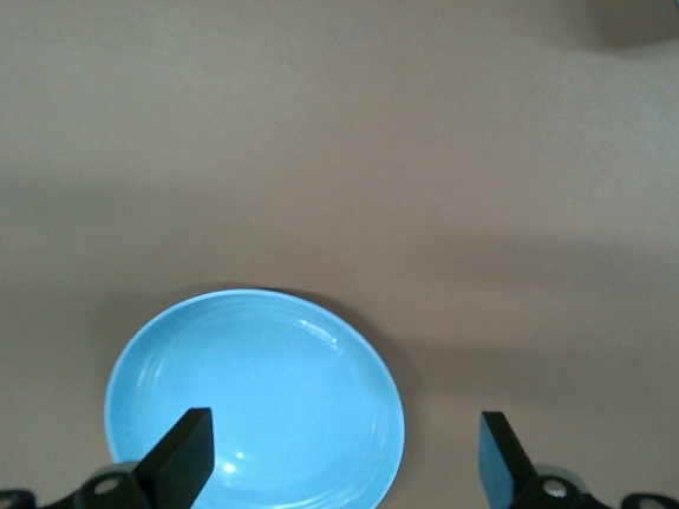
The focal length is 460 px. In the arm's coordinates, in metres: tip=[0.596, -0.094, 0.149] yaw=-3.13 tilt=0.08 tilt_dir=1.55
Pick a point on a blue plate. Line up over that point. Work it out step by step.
Blue plate: at (300, 395)
Spot straight below the gripper: (363, 303)
Gap right in the picture ≈ -0.045 m
Gap up in the picture ≈ -0.065 m
Picture right, in the arm's axes = (cos(yaw), sin(yaw)) = (cos(-3.13), sin(-3.13)) = (-1.000, -0.012)
Picture up, in the arm's axes = (-sin(yaw), cos(yaw)) = (0.012, -1.000)
Move = gap right × picture right + gap up × picture up = -0.045 × (-1.000, -0.012) + (-0.065) × (0.012, -1.000) = (0.044, 0.066) m
New position = tip + move = (0.596, -0.094) + (0.044, 0.066) = (0.640, -0.028) m
Distance to move = √(0.044² + 0.066²) = 0.079 m
Lined up before moving (within 0.02 m)? 0.079 ≥ 0.02, so no
